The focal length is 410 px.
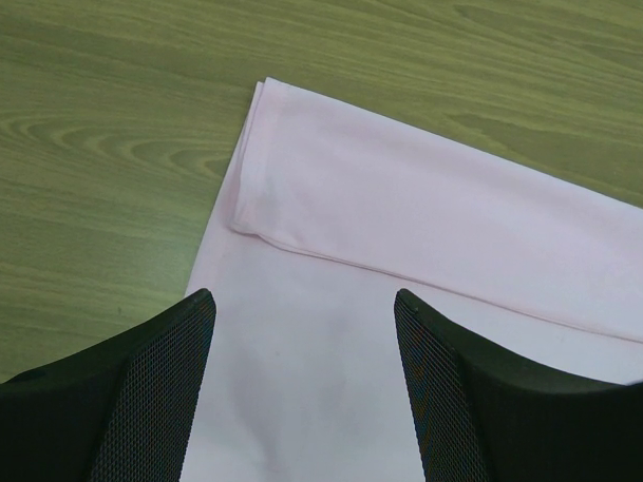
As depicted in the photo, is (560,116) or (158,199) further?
(560,116)

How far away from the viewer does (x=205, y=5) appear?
0.301 metres

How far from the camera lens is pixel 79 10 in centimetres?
28.7

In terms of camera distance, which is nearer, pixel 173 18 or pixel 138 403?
pixel 138 403

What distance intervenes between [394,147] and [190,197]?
149 mm

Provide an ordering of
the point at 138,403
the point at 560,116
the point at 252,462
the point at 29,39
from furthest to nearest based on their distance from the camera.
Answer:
the point at 560,116 > the point at 29,39 > the point at 252,462 > the point at 138,403

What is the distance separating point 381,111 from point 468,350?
25.0 centimetres

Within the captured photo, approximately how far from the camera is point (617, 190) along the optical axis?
327 mm

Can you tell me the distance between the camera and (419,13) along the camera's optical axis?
0.326 m

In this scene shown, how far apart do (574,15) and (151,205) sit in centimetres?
37.3

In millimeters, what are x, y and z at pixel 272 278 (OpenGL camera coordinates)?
(-32, -25, -275)

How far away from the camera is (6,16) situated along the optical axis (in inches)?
10.98

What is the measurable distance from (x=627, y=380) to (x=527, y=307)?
0.309 feet

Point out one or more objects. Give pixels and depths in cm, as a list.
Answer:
- folded hem [401, 200]: 29.8 cm

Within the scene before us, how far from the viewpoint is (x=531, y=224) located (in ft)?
1.017

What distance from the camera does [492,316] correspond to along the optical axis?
0.294 metres

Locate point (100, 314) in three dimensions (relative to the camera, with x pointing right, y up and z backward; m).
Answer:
(-0.139, -0.047, -0.257)

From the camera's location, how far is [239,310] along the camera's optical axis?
269mm
